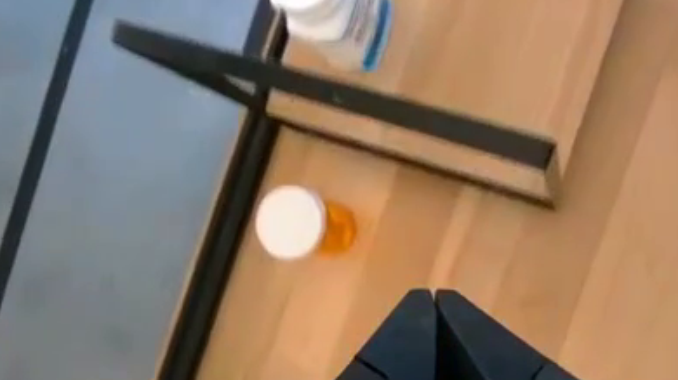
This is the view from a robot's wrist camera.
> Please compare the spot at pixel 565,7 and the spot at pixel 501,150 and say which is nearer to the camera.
The spot at pixel 501,150
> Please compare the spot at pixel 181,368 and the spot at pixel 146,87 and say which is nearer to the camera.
The spot at pixel 181,368
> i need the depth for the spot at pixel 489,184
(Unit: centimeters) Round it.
34 centimeters
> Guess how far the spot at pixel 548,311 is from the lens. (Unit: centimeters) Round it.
34 centimeters
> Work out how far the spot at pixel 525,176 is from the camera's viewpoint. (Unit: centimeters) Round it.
32 centimeters
